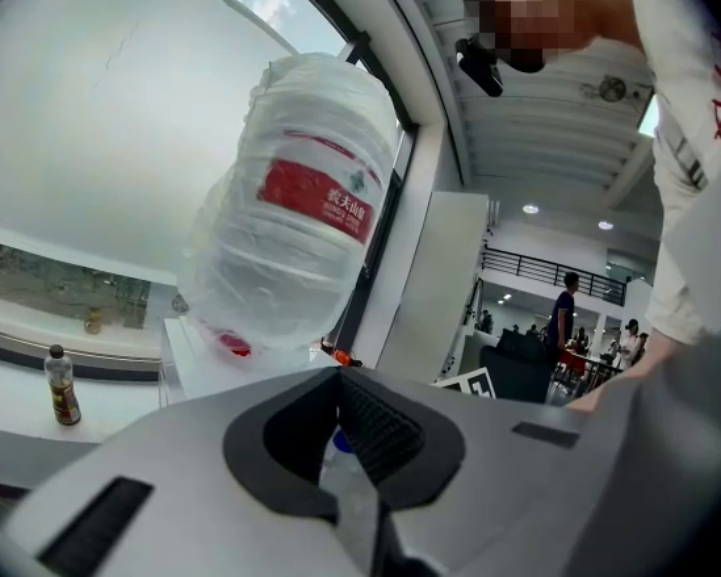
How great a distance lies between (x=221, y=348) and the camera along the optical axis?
0.234 m

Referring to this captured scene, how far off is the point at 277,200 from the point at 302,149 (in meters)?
0.068

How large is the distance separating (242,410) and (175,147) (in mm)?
856

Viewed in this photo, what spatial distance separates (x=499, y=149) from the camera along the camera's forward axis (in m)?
1.684

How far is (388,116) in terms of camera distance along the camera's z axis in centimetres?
23.4

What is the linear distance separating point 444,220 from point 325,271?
1315 mm

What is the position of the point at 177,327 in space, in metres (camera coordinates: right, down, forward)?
(-0.304, 0.075, 0.253)

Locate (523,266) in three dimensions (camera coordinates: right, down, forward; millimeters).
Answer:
(5628, -651, 5895)

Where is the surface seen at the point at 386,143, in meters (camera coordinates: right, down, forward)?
(0.043, -0.209, 0.246)

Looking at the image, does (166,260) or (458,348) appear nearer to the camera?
(166,260)

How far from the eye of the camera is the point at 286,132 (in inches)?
7.10

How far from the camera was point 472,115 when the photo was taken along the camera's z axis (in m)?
1.398

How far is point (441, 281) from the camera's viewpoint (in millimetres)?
1266

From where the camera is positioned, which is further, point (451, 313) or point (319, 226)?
point (451, 313)

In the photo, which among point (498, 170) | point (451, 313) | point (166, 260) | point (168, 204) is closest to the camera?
point (168, 204)

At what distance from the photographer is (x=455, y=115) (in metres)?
1.317

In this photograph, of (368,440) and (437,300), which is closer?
(368,440)

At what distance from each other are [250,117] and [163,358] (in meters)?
0.396

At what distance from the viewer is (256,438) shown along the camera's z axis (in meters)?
0.048

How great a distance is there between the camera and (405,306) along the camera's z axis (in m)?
1.369

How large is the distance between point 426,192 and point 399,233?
0.379 meters

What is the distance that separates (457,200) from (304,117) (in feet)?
4.532

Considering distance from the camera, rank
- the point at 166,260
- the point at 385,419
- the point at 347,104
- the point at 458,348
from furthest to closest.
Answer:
the point at 458,348 → the point at 166,260 → the point at 347,104 → the point at 385,419
